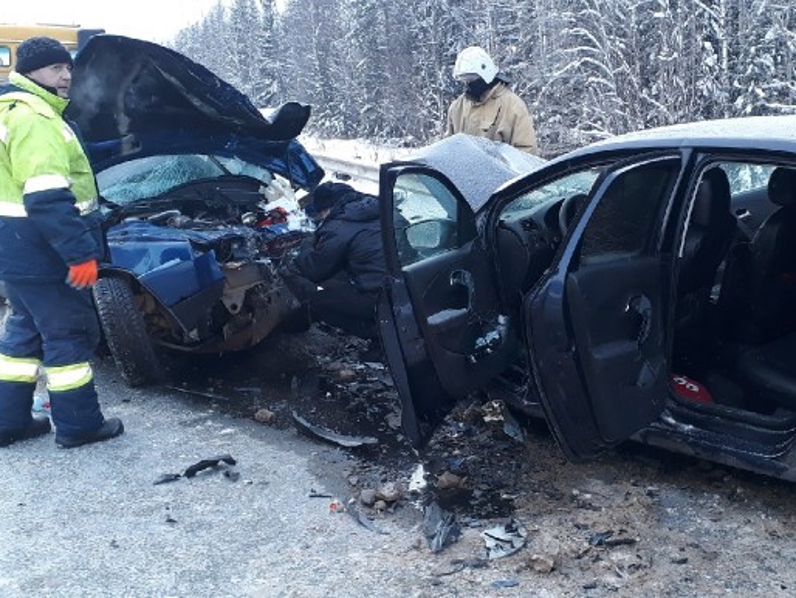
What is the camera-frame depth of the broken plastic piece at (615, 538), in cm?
331.4
